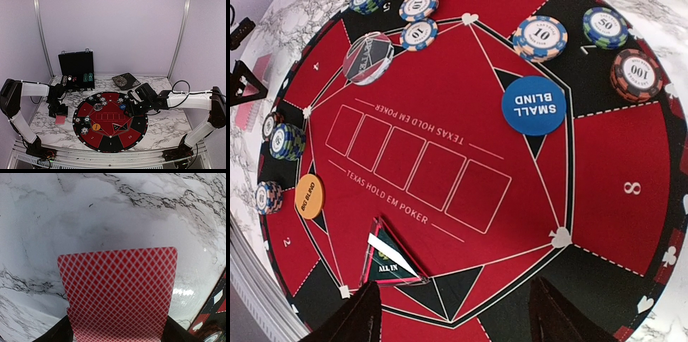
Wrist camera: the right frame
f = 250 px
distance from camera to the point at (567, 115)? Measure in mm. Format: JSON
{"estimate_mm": 166}
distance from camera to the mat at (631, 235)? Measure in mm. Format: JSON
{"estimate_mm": 141}
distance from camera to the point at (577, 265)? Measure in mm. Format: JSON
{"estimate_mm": 151}
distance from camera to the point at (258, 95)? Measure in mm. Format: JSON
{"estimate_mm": 299}
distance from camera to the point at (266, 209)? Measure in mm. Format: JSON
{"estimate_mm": 229}
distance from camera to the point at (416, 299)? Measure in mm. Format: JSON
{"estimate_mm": 185}
